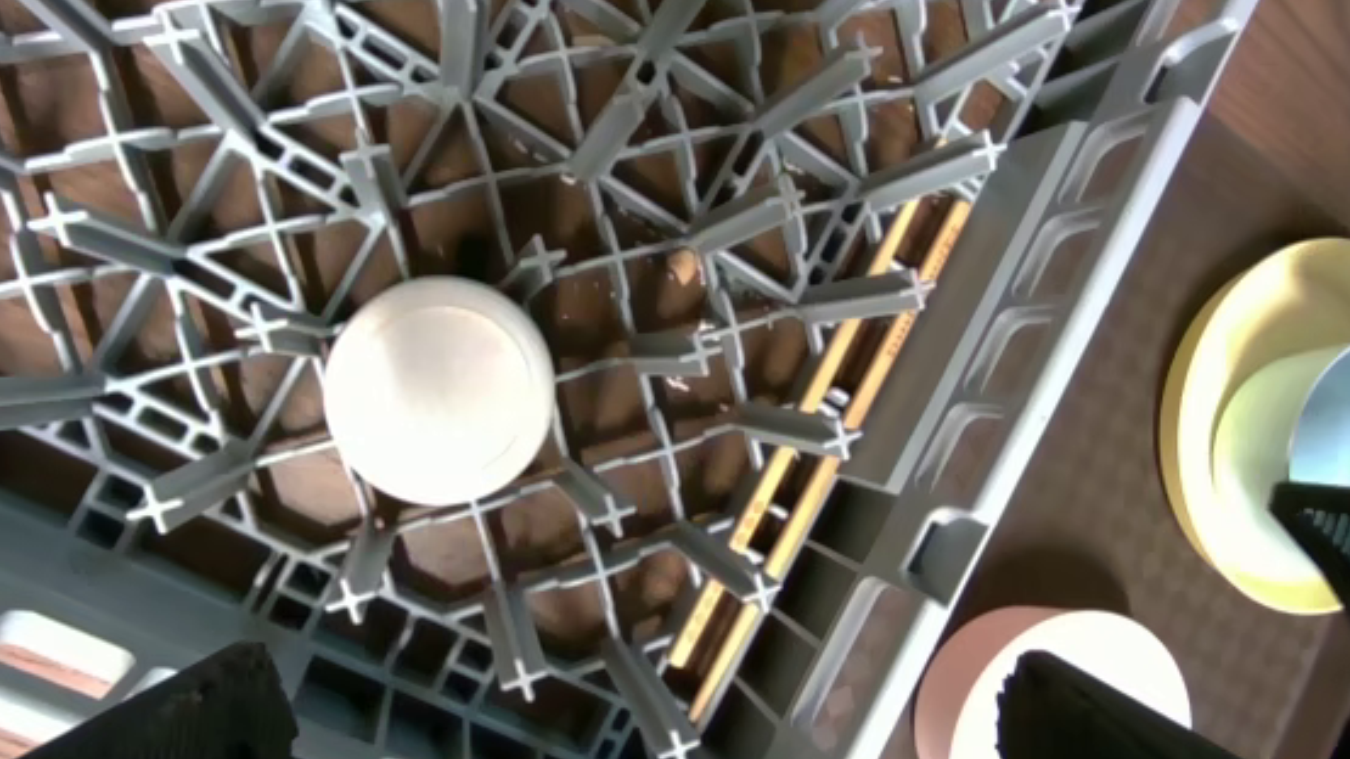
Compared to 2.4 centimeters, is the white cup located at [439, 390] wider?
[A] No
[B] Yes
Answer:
B
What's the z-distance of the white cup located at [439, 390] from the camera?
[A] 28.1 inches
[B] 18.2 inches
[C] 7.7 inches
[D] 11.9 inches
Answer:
C
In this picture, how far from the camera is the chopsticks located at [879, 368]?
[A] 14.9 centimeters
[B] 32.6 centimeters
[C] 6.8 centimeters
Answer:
B
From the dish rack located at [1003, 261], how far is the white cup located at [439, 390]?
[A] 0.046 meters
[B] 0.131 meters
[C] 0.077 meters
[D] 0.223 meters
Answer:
D
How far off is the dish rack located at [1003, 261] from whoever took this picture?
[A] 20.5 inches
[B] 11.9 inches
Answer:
B
